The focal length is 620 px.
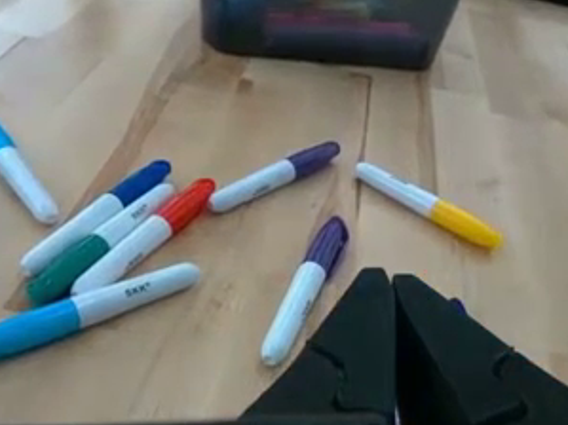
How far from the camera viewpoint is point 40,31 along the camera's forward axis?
0.35 m

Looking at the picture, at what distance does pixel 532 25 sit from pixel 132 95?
0.31m

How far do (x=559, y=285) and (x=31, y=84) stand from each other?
0.26 m

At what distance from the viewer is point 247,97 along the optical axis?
0.33 meters

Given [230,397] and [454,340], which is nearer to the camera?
[454,340]

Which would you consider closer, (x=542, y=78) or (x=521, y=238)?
(x=521, y=238)

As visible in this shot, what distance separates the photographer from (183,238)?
0.776ft

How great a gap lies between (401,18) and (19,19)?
0.23 meters

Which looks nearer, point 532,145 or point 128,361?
point 128,361

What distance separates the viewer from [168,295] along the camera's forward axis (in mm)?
218

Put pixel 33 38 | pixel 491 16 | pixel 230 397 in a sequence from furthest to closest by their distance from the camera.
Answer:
pixel 491 16 → pixel 33 38 → pixel 230 397

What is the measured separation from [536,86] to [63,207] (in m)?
0.29

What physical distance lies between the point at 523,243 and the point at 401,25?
19.8 cm

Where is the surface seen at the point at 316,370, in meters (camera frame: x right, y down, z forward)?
(0.004, 0.018, 0.070)

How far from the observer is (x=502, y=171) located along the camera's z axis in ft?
0.98

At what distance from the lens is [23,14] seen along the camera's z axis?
358 millimetres

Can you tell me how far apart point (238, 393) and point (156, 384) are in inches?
0.97

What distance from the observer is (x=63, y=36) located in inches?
13.59

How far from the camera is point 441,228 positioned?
26.4 centimetres

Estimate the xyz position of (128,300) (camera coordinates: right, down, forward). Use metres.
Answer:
(-0.051, 0.029, 0.210)

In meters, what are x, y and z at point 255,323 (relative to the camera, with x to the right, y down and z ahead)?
(-0.009, 0.037, 0.211)

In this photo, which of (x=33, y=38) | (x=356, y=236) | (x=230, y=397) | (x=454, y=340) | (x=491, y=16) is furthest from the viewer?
(x=491, y=16)

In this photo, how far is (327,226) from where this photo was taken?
0.811 feet
